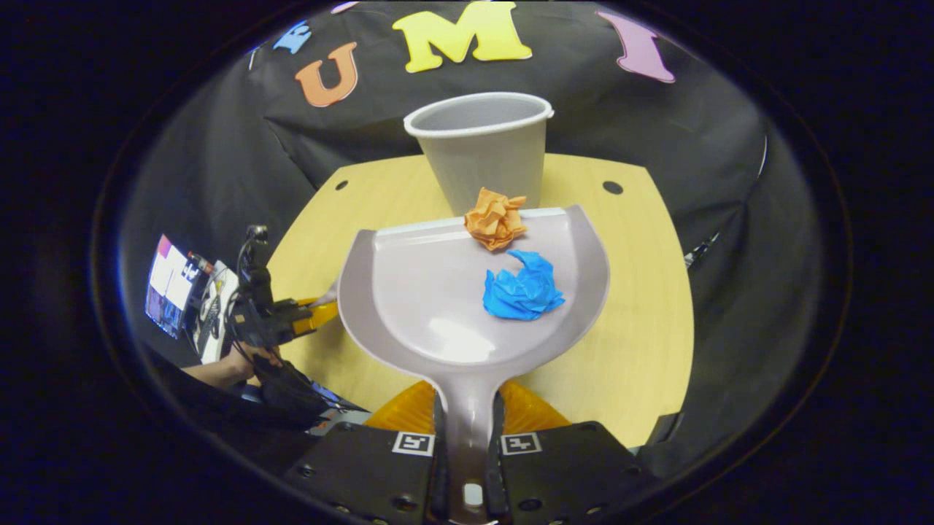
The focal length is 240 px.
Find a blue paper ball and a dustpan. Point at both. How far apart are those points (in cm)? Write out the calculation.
Blue paper ball: at (522, 286), depth: about 15.7 cm
Dustpan: at (438, 306), depth: about 17.4 cm
Offset across the image: about 6.0 cm
Depth offset = 17.4 - 15.7 = 1.7 cm
Distance = sqrt(offset across the image^2 + depth offset^2) = sqrt(6.0^2 + 1.7^2) = 6.2 cm
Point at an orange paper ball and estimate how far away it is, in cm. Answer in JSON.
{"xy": [495, 218], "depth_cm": 17.2}
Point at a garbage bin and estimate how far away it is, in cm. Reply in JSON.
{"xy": [480, 146], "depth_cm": 25.5}
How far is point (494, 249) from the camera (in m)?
0.18
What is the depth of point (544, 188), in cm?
46.9
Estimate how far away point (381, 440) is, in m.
0.07
